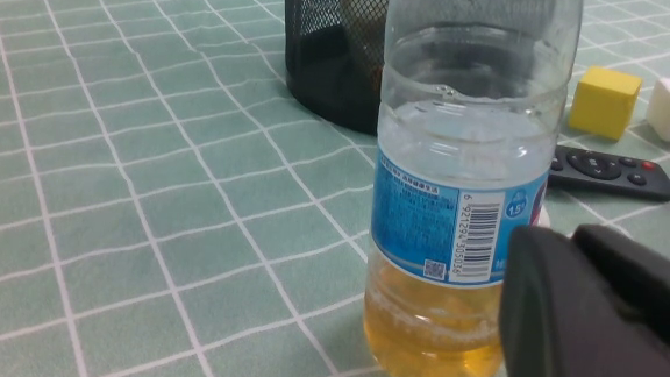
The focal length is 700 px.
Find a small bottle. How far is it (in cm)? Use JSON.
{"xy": [485, 8], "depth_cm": 20.8}
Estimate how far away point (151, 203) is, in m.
0.386
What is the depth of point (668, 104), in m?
0.471
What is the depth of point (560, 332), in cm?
7.8
